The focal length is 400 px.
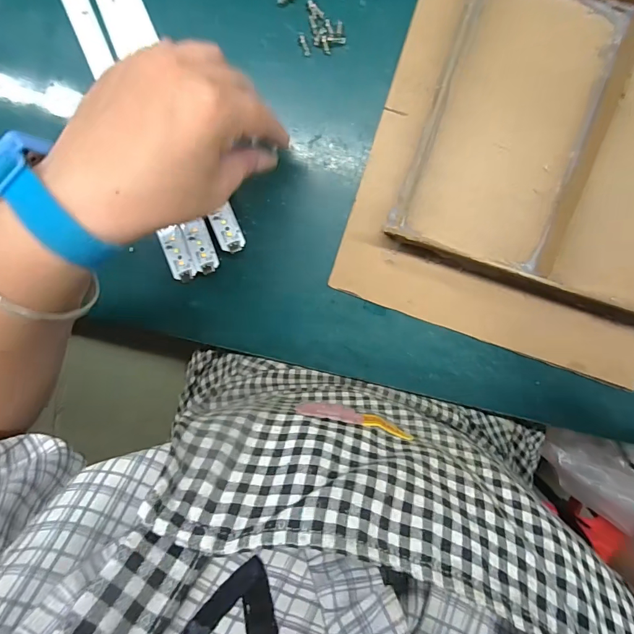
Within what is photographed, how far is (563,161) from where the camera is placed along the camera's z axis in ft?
0.908

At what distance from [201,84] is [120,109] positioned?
0.038 metres

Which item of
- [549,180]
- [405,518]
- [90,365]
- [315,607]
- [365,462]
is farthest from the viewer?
[90,365]

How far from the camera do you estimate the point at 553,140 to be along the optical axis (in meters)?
0.276

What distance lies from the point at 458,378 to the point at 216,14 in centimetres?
33.0

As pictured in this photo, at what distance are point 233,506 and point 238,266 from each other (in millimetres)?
189

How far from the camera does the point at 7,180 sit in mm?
188

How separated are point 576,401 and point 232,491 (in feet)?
0.877

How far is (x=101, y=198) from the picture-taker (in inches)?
7.39

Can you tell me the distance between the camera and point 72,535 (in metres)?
0.154

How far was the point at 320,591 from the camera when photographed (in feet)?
0.477

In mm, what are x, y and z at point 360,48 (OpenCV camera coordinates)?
(33, -197, 286)

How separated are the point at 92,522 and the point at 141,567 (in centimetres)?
3.1

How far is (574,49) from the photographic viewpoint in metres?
0.265

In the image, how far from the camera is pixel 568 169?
0.904 feet

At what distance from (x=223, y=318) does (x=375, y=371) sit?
0.129 m

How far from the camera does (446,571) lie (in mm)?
163

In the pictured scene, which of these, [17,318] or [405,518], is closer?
[405,518]

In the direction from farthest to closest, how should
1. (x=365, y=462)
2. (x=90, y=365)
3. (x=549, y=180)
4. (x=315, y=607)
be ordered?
1. (x=90, y=365)
2. (x=549, y=180)
3. (x=365, y=462)
4. (x=315, y=607)

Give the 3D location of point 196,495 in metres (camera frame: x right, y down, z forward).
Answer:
(-0.050, 0.075, 0.172)

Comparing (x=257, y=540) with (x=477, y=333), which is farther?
(x=477, y=333)

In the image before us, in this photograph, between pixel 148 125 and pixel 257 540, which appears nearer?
pixel 257 540

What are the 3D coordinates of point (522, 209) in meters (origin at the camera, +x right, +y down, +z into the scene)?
(0.156, -0.081, 0.285)
